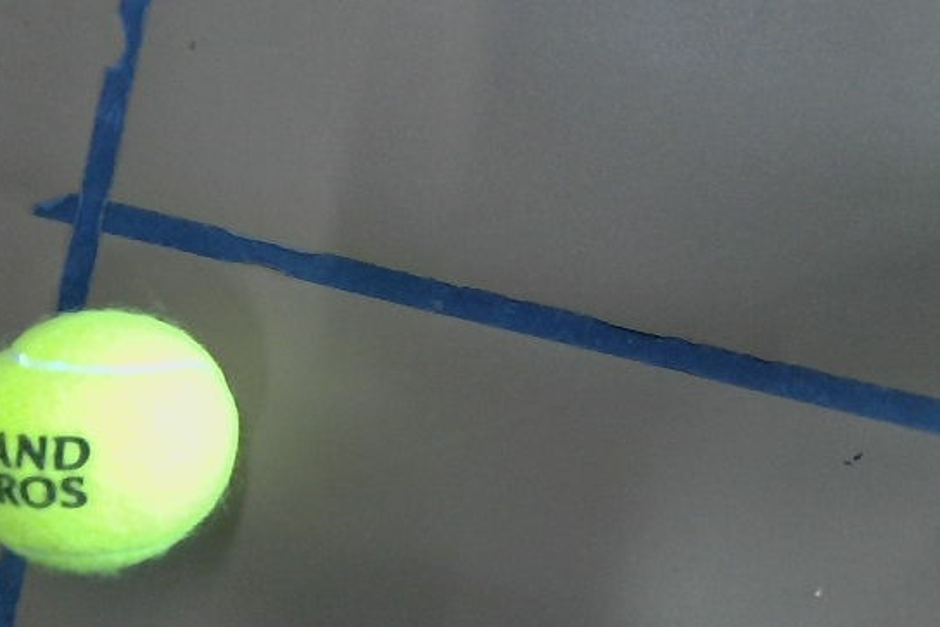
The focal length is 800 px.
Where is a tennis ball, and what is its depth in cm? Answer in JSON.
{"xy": [102, 420], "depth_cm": 19.2}
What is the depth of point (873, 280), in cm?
23.3
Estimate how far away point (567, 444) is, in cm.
24.1
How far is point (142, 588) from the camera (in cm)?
25.3
